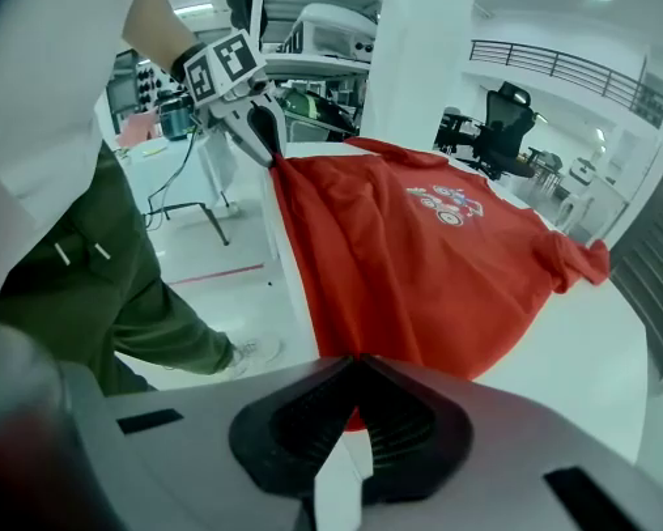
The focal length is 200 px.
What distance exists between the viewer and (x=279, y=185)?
248 millimetres

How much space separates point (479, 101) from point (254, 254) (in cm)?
662.3

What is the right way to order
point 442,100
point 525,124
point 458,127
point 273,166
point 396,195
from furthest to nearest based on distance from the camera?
point 458,127, point 525,124, point 442,100, point 273,166, point 396,195

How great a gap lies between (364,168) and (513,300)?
0.919 ft

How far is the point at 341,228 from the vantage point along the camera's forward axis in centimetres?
18.9

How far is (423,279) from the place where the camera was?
0.522 feet

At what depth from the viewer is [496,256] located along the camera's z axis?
191 millimetres

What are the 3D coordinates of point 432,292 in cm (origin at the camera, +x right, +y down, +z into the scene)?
(8.3, 2.3, 15.0)

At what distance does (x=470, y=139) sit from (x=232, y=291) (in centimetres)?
245.5

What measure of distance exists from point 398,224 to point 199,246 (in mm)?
1441

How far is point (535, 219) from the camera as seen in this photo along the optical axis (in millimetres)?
268

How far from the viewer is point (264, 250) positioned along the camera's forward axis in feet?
4.13

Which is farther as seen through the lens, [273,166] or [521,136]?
[521,136]

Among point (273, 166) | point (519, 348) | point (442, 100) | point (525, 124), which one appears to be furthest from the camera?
point (525, 124)

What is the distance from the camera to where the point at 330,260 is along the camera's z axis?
0.16 meters

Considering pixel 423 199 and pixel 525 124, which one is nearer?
pixel 423 199

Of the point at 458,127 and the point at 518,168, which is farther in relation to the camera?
the point at 458,127

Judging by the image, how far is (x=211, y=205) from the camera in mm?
993

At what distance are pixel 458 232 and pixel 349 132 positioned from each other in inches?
36.22

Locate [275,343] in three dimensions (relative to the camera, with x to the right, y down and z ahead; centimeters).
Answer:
(-26.2, 35.6, 87.7)

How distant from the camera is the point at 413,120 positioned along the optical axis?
23.15 inches

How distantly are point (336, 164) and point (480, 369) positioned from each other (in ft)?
1.09

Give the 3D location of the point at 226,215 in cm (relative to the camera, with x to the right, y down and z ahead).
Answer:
(-84.7, -39.4, 149.4)
